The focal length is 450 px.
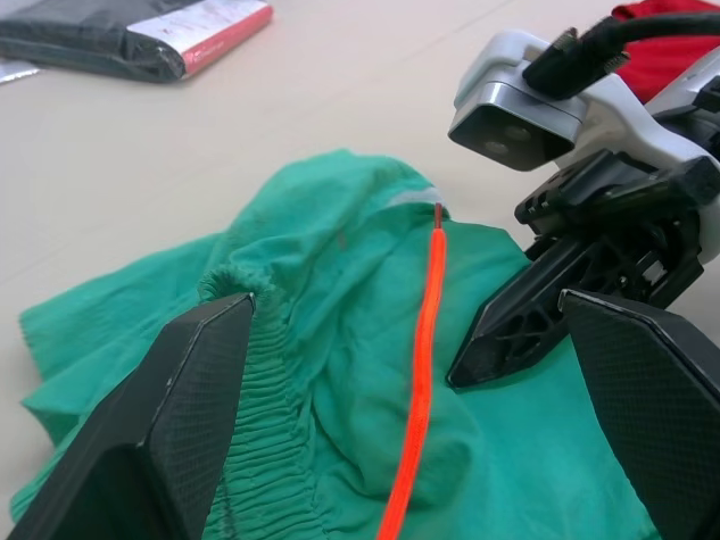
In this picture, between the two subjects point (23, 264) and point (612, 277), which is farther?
point (23, 264)

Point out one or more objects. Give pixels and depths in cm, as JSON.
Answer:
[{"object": "orange drawstring", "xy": [422, 372], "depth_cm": 15.4}]

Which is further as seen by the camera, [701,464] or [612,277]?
[612,277]

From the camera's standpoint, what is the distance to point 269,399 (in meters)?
0.14

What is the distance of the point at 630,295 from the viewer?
0.16 meters

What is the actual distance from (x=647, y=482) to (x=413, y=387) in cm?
8.7

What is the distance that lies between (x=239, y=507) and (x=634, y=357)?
11.9cm

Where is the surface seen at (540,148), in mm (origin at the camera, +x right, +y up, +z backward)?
(67, 45, -165)

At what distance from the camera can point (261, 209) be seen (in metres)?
0.19

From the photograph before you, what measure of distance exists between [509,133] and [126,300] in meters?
0.18

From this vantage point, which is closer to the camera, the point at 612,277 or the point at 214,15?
the point at 612,277

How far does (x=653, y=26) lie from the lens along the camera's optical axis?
12.6 centimetres

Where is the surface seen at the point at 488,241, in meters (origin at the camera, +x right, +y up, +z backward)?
(0.054, 0.012, -0.190)

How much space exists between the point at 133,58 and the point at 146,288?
0.28 m

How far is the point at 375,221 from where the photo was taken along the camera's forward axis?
197mm

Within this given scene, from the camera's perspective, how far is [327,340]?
6.24 inches

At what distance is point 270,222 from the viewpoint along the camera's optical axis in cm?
18.7

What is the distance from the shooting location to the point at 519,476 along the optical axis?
0.13m
